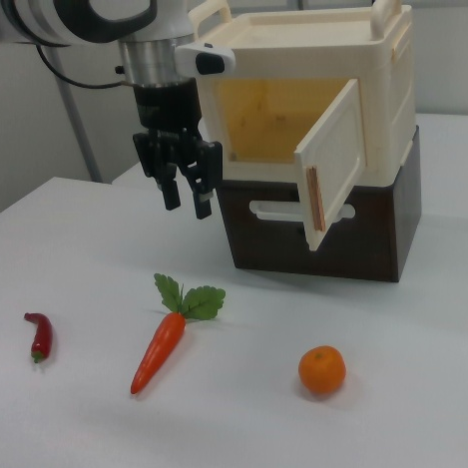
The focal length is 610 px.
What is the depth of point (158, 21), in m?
0.669
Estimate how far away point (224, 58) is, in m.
0.704
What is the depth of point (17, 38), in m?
0.662
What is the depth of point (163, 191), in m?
0.811
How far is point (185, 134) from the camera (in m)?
0.737
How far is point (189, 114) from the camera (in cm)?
73.0
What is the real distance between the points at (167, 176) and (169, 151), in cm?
6.4
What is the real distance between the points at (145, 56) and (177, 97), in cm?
5.8
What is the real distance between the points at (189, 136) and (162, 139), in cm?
5.0
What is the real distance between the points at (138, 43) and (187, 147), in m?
0.131
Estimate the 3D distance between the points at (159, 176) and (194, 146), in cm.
8.9
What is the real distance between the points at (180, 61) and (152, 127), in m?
0.088
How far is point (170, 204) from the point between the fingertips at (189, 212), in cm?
3.2
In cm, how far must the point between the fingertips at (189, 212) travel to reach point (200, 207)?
4.1
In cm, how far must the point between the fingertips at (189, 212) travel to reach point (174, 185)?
4.4
